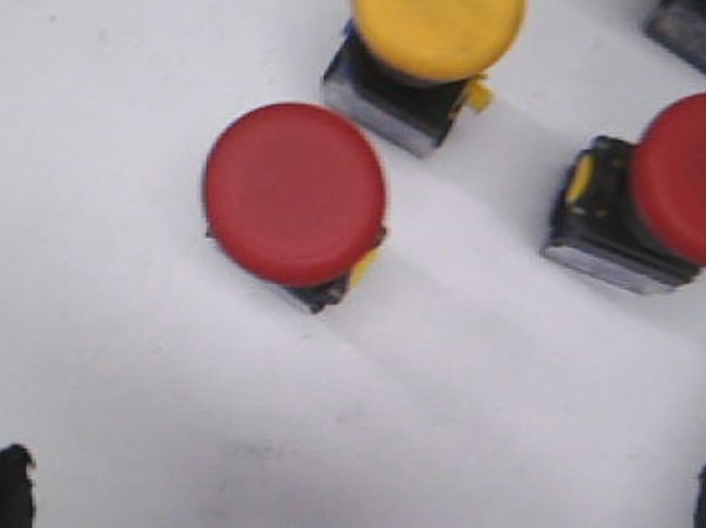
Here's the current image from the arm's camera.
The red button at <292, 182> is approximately 4 centimetres in width.
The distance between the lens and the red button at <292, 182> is 19 centimetres.
